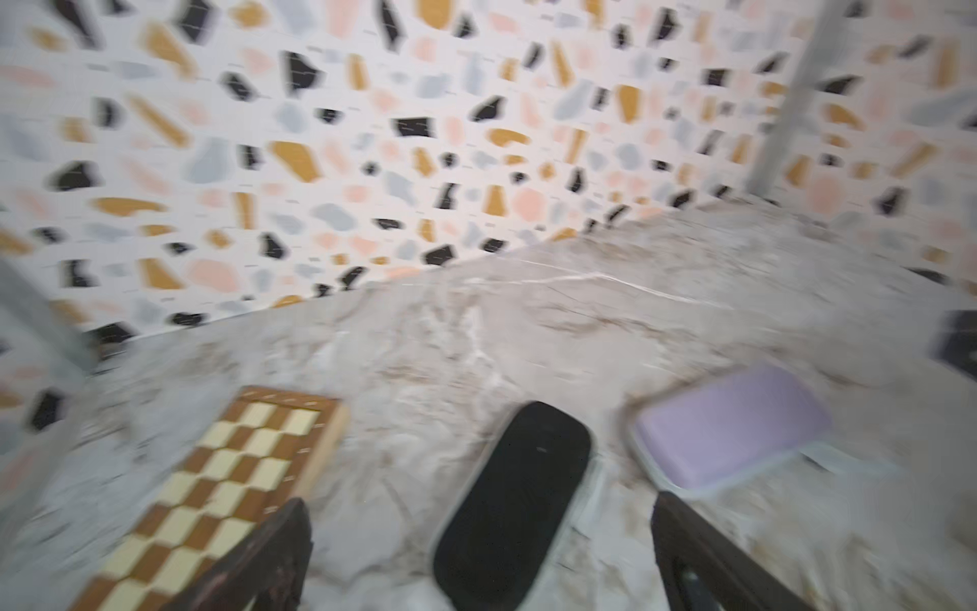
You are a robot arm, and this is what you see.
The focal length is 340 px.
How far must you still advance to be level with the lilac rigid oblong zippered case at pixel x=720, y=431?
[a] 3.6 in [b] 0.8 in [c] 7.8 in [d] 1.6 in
c

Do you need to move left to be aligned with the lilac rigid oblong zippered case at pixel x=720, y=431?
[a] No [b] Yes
a

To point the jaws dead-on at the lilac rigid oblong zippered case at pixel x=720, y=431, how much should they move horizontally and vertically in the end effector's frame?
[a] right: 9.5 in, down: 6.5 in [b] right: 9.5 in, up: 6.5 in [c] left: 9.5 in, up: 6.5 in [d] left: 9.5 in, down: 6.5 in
a

